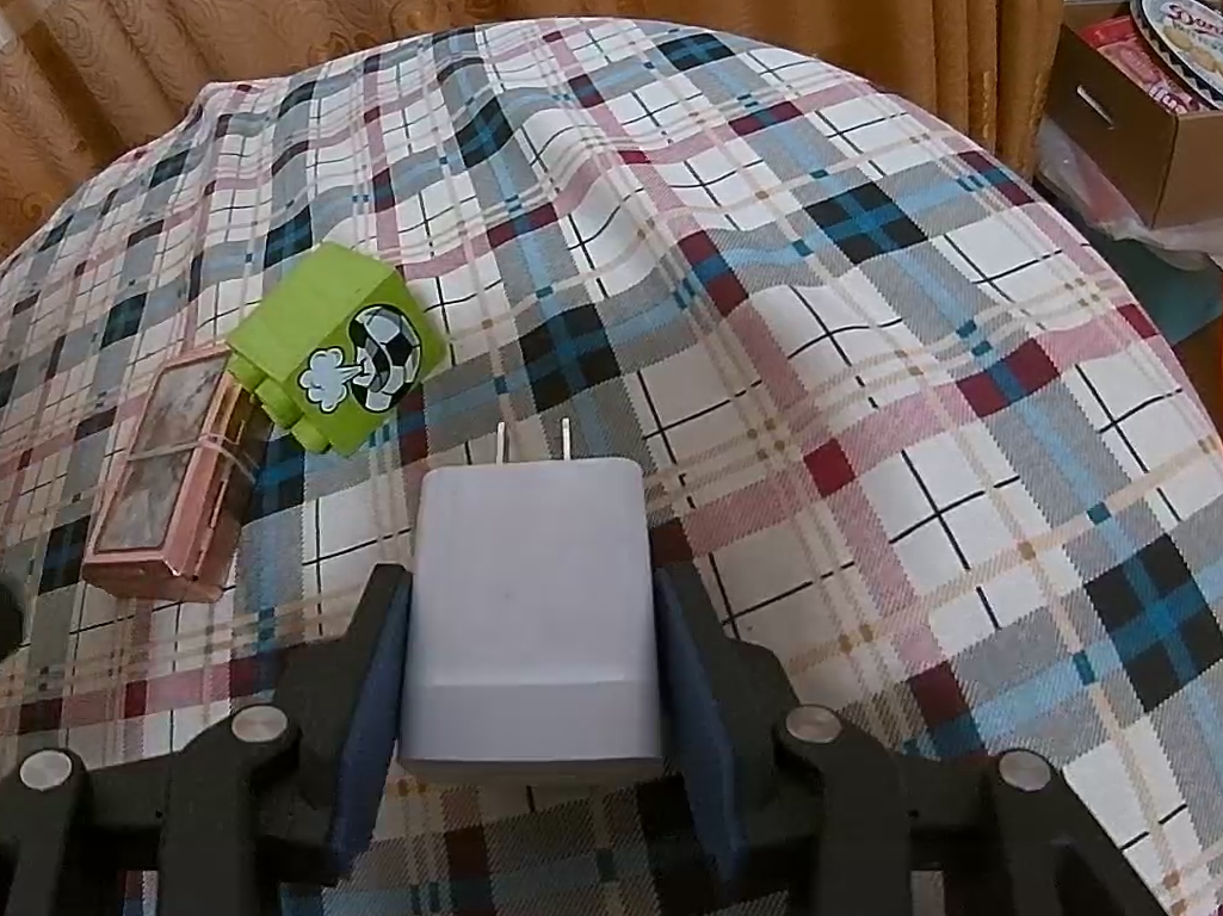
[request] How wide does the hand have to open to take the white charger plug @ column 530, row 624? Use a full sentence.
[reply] A grasp on the white charger plug @ column 530, row 624 requires a jaw opening of about 3.6 cm.
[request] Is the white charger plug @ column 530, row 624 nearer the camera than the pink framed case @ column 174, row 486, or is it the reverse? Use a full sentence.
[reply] Looking at the white charger plug @ column 530, row 624 and the pink framed case @ column 174, row 486, the camera sits closer to the white charger plug.
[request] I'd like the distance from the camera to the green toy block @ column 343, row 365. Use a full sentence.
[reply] Relative to the camera, the green toy block @ column 343, row 365 sits at a depth of 16.5 cm.
